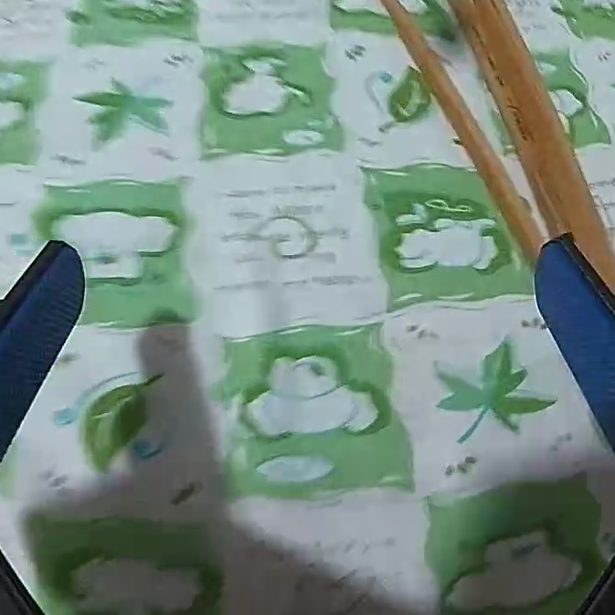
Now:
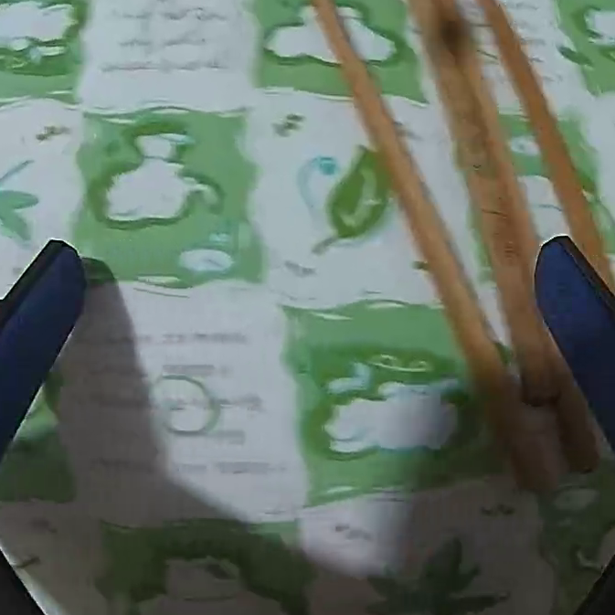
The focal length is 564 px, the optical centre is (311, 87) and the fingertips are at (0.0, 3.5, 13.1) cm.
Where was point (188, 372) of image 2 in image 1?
[291, 213]
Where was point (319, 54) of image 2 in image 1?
[373, 9]
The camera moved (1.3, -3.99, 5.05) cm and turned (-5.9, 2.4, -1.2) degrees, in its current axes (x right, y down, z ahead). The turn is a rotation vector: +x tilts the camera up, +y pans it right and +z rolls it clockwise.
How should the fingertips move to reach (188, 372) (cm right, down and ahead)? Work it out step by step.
Match in image 1: (291, 213)
Lens distortion: too large to triangulate
Depth by eye ~ 10.3 cm
Right of the camera ~ -2.5 cm
Down from the camera ~ 5.8 cm
From the fingertips = (right, down, depth) - fingertips = (-2.5, 5.8, 10.3) - (0.0, 3.5, 13.1) = (-2.5, 2.3, -2.8) cm
Is that point where the fingertips would close? maybe
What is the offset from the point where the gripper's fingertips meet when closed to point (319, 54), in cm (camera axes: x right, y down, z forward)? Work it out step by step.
Match in image 1: (373, 9)
Lens distortion: small
Without the rotation = (373, 9) rotated by (5.9, -2.4, 1.2) degrees = (352, -50)
Disparity in y = -50 - 54 = -104 px
Pixels from centre = -50 - 87 = -137 px
Depth = (focal length * move down - pixels from centre * move ahead) / disparity = (564 * (-3.99) - (-137) * 5.05) / (-104) = (-2250.36 - (-691.85)) / (-104) = -1558.51 / (-104) = 15.0 cm
Right of the camera = (x - centre x) * depth / focal length = (319 - 311) * 15.0 / 564 = 0.2 cm
Down from the camera = (y - centre y) * depth / focal length = (54 - 87) * 15.0 / 564 = -0.9 cm
From the fingertips = (right, down, depth) - fingertips = (0.2, -0.9, 15.0) - (0.0, 3.5, 13.1) = (0.2, -4.4, 1.9) cm
Is that point where the fingertips would close? no
